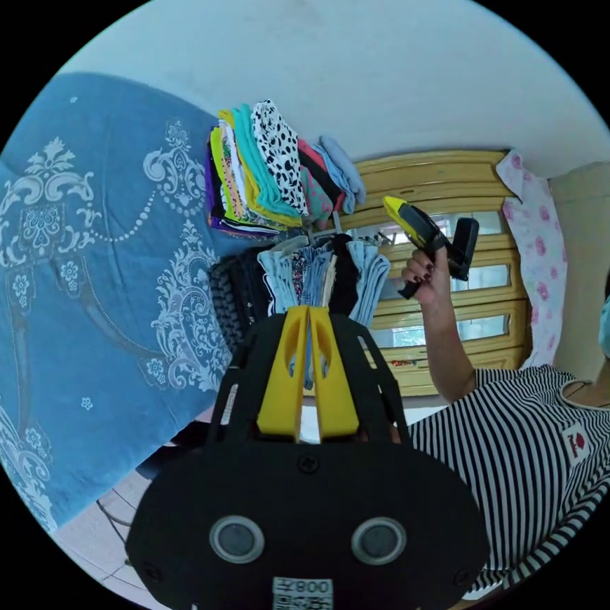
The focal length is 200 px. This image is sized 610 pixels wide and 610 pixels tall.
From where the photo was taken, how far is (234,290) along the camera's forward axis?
2.167 ft

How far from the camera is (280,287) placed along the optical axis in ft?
2.025

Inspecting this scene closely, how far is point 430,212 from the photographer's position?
1.219 meters

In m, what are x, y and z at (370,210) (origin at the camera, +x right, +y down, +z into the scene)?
(0.500, -0.733, 1.380)

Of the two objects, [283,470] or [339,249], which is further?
[339,249]

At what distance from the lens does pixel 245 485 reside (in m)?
0.038

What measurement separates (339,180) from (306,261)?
73.0 cm

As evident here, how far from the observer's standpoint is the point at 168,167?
0.485 meters

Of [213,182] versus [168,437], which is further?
[213,182]

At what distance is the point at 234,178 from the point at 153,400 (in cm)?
75.1

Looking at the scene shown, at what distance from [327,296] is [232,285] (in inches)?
12.92

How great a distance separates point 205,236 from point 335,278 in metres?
0.499

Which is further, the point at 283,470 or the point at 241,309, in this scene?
the point at 241,309

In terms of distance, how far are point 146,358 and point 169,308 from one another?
0.545 feet

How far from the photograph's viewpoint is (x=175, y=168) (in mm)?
513

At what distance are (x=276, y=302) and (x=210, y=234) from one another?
0.377m

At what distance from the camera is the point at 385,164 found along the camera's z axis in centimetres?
128.5

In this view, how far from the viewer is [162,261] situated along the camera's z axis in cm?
49.9

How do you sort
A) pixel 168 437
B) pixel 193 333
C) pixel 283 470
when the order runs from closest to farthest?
pixel 283 470
pixel 168 437
pixel 193 333

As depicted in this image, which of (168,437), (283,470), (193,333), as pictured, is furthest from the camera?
(193,333)

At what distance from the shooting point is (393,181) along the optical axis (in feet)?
4.220

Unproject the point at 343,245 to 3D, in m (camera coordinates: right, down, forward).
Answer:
(0.114, -0.182, 0.574)

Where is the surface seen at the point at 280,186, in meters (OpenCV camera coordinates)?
(-0.080, -0.387, 0.580)
